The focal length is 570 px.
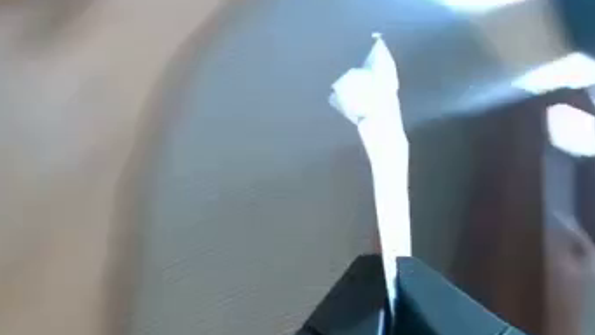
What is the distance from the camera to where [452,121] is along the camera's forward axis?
0.989ft

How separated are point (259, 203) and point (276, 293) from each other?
0.100ft

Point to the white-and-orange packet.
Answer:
(391, 194)

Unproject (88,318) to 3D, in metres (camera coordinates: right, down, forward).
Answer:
(-0.051, 0.037, 0.140)

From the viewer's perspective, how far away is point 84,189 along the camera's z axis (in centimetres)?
14.9

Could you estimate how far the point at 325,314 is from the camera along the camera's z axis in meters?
0.08

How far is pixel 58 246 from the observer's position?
14.0 centimetres

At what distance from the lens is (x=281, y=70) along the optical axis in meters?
0.21

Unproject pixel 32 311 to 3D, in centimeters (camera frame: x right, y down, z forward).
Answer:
(-6.0, 3.3, 13.2)

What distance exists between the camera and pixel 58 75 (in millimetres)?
153

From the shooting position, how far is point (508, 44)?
394 mm

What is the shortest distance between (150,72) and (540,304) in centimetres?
17.7

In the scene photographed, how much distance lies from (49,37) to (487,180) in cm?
20.8

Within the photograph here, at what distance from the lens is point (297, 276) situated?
19.2cm

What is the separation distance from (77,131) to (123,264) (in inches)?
1.45

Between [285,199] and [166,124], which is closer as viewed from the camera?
[166,124]

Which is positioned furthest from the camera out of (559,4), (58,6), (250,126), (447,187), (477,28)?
(559,4)
